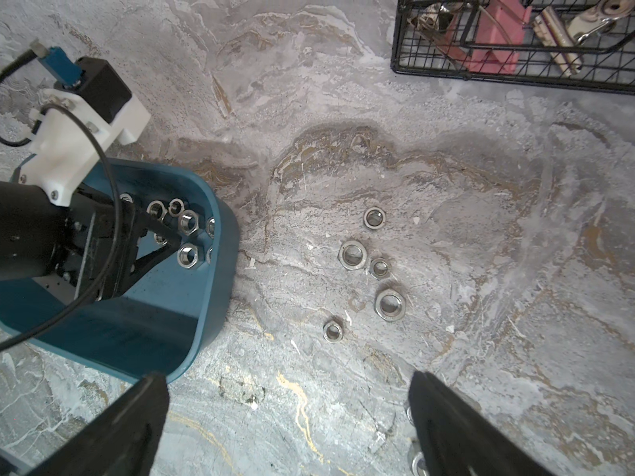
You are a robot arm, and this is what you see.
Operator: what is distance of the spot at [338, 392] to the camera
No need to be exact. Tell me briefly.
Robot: From where the picture was taken, the spot at [338, 392] is about 24 cm away.
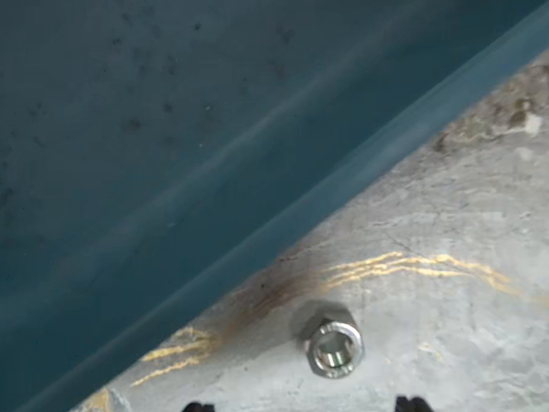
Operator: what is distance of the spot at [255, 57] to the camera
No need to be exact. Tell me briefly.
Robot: From where the picture was taken, the spot at [255, 57] is about 12 cm away.
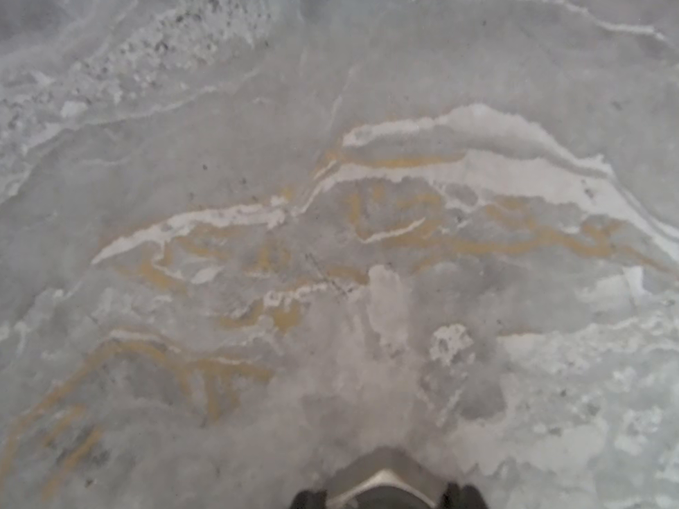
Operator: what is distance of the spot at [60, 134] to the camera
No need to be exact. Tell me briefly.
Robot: From where the picture was taken, the spot at [60, 134] is about 11 cm away.
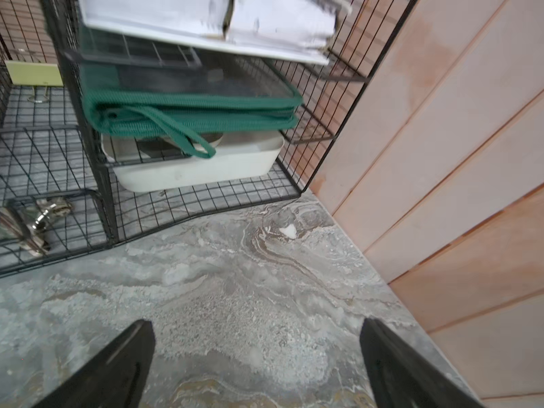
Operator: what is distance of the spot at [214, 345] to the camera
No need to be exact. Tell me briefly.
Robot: From where the picture was taken, the spot at [214, 345] is about 18 cm away.
